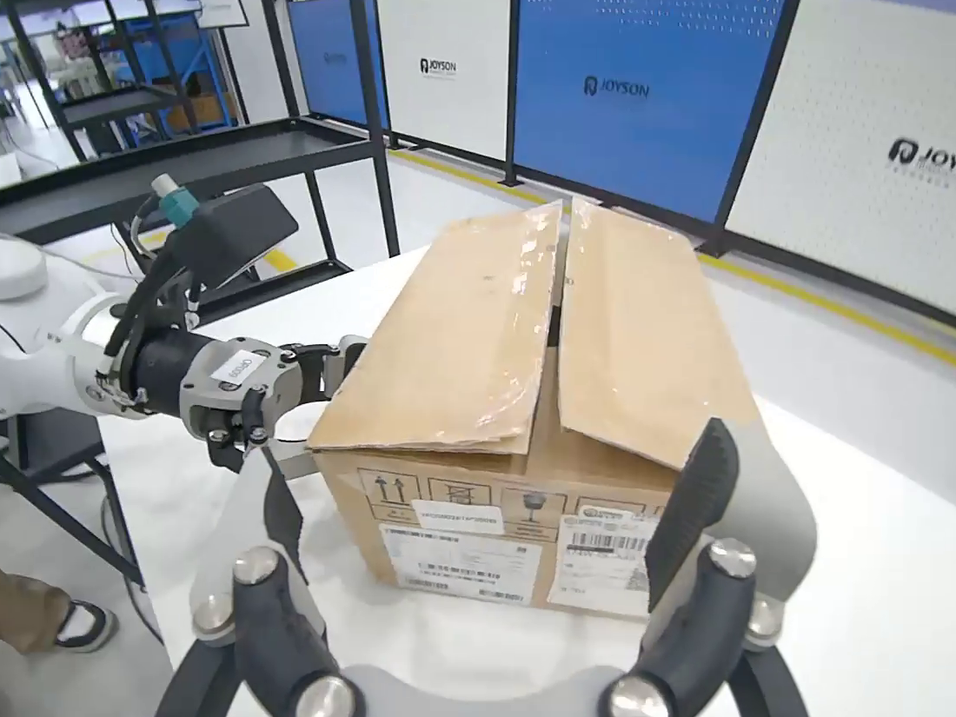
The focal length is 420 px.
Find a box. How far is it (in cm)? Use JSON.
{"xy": [500, 451], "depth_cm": 20.0}
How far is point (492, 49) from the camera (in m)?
2.378
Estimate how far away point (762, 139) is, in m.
1.729
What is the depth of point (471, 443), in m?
0.203
